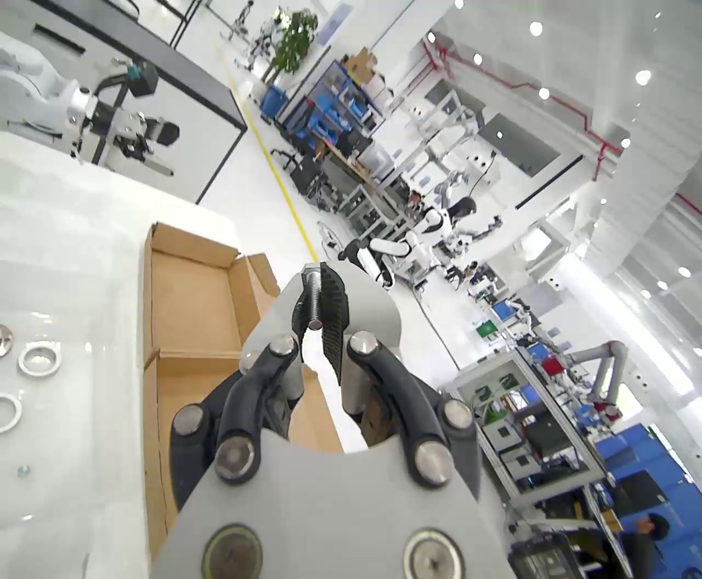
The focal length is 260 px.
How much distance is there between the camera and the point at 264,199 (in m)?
2.854

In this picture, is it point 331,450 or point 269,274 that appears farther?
point 269,274

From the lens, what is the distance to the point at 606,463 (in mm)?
2100

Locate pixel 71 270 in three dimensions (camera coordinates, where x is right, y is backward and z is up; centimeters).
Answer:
(-46.3, -45.3, 2.3)

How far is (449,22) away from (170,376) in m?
6.823

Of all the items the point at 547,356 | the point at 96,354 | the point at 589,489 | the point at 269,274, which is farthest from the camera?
the point at 547,356

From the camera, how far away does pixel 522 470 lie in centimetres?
233.2

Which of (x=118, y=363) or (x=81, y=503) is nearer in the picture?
(x=81, y=503)

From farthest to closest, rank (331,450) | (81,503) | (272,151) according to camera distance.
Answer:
(272,151)
(331,450)
(81,503)

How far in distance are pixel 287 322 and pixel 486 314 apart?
7478mm

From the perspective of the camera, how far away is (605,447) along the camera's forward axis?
7.305 feet

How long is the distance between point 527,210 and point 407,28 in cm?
370.3

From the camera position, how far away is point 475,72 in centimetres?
476.0

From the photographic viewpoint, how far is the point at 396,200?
452.4cm

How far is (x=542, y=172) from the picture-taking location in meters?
4.337

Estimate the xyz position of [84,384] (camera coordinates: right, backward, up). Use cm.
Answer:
(-36.1, -37.1, -14.8)

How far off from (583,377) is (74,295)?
4.344 metres

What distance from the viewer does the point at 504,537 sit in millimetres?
2020

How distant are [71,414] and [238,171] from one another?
2.980 m

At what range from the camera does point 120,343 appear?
0.440 meters

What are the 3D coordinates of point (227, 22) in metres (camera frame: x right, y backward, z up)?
(-1.750, -4.114, 4.327)

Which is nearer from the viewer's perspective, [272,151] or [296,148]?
[272,151]

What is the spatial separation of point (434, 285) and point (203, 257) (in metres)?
5.669
